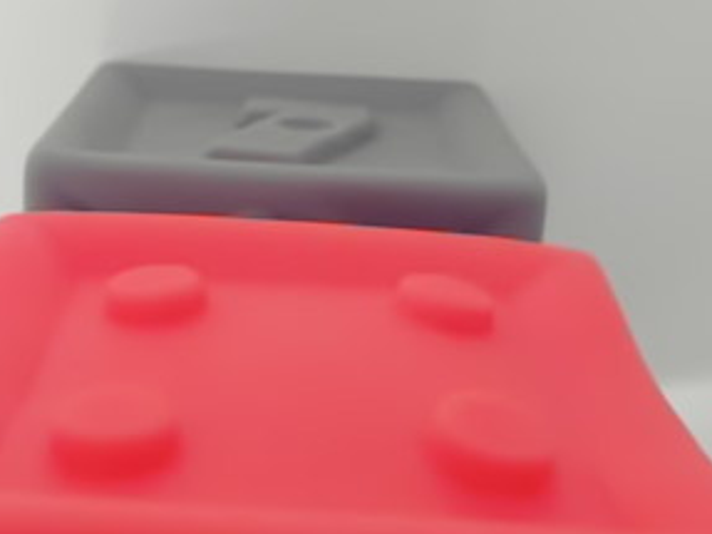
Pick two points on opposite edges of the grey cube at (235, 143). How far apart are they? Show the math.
Real size ≈ 5.4 cm
Edges: (48, 132), (528, 162)
Apparent size = √((528 − 48)² + (162 − 132)²) = 481 px
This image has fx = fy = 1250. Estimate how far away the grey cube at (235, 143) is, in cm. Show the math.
Depth = focal length × real size / apparent size = 1250 × 5.4 / 481 = 14.0 cm
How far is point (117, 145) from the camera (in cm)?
14.1
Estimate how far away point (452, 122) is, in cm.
16.3
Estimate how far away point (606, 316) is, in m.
0.094
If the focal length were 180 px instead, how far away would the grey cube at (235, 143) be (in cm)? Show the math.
Depth = focal length × real size / apparent size = 180 × 5.4 / 481 = 2.0 cm
